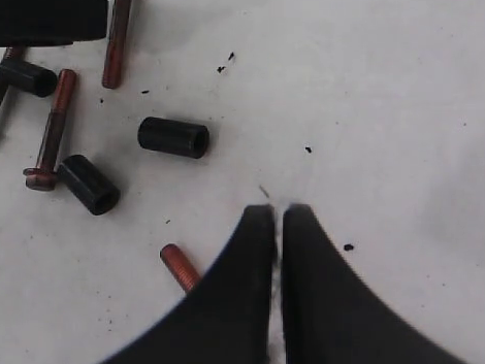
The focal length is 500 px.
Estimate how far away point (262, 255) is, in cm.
9.4
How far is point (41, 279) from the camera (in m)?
0.282
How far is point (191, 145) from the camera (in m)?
0.261
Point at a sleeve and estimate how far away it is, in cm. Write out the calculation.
Location: (173, 138)
Endpoints: (139, 130), (210, 143)
Apparent span = √((210 - 139)² + (143 - 130)²) = 72 px
Physical span ≈ 3.9 cm
Depth = focal length × physical span / apparent span = 500 × 3.9 / 72 = 27.1 cm
